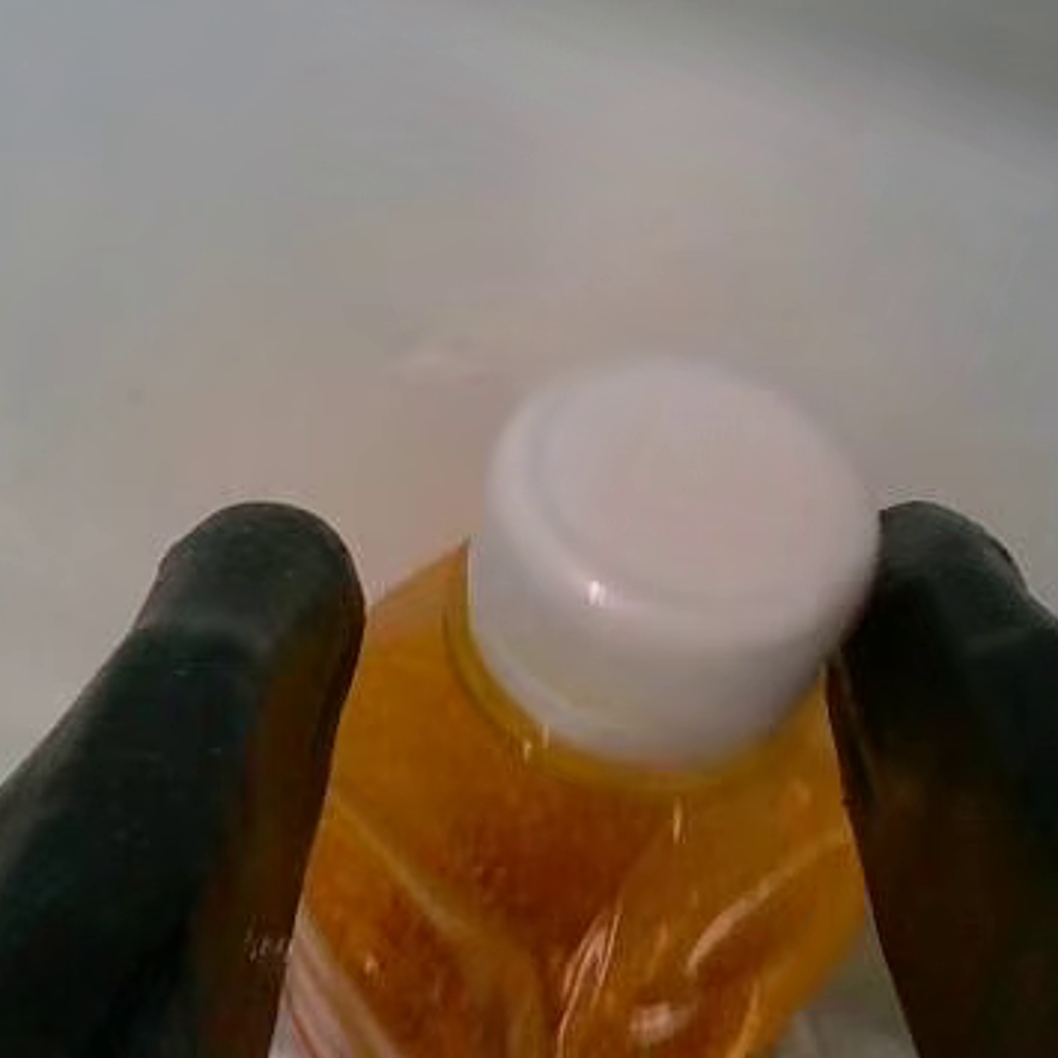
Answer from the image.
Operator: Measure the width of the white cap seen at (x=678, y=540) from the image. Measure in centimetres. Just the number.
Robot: 2.7
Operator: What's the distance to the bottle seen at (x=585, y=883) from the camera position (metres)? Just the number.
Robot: 0.096
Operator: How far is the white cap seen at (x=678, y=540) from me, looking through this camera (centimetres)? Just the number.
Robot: 8.3
